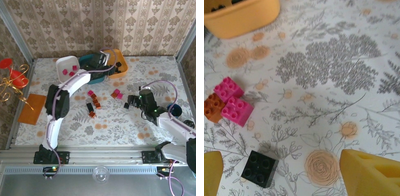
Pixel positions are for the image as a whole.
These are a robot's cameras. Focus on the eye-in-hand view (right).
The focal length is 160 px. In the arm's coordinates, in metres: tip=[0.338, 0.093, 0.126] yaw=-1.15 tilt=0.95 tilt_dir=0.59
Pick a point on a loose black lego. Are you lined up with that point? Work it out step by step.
Loose black lego: pixel (260, 168)
Spot straight below the gripper: (301, 170)
Error right in the image ≈ -0.044 m
Error up in the image ≈ 0.001 m
Image right, in the arm's axes = (cos(yaw), sin(yaw)) = (cos(-1.15), sin(-1.15)) = (0.408, -0.913)
Image up, in the arm's axes = (-sin(yaw), cos(yaw)) = (0.913, 0.408)
Move = error right × image right + error up × image up = -0.044 × (0.408, -0.913) + 0.001 × (0.913, 0.408) = (-0.017, 0.041) m
Target = tip + move = (0.338, 0.093) + (-0.017, 0.041) = (0.321, 0.134) m
Distance to move = √((-0.017)² + 0.041²) = 0.044 m
Lined up (within 0.02 m)? 0.044 ≥ 0.02, so no
